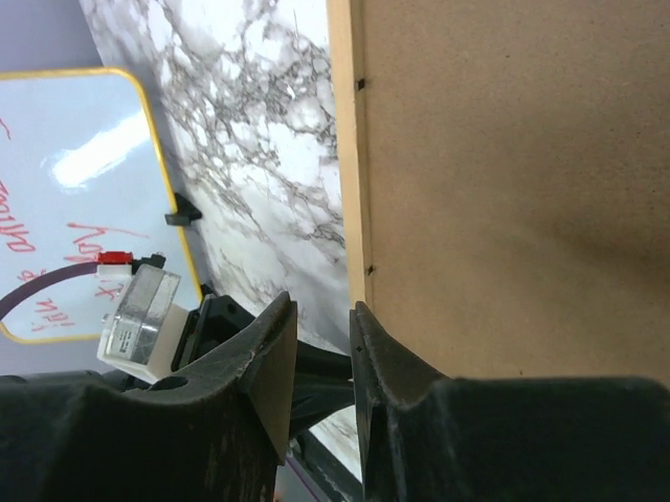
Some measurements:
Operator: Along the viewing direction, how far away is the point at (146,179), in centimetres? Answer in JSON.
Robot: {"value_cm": 46.8}
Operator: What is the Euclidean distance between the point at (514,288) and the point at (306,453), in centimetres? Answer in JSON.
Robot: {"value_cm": 48.4}
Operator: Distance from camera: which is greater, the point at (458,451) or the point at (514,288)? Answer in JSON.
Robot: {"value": "point at (514,288)"}
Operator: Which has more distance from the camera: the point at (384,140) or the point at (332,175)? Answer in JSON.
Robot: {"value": "point at (332,175)"}
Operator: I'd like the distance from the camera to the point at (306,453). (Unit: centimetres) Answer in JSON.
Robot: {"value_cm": 56.1}
